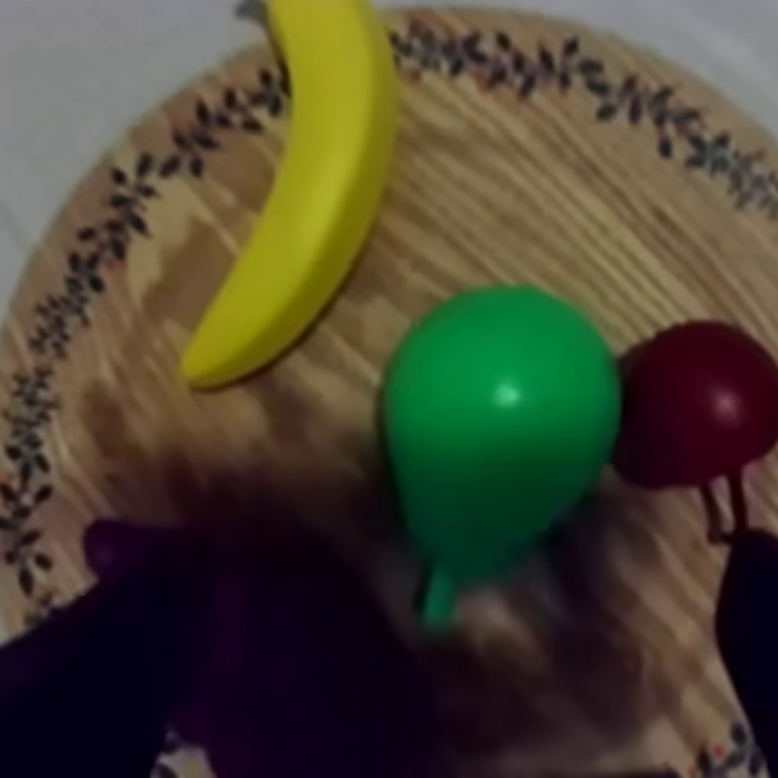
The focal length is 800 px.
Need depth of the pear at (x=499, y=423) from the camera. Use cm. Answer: Approximately 20.3cm
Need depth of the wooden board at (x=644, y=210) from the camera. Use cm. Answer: Approximately 26.7cm
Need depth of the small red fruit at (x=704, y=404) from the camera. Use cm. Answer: Approximately 21.3cm
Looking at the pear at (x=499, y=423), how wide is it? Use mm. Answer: Approximately 62mm
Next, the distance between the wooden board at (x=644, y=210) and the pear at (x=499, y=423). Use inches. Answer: Approximately 4.3in
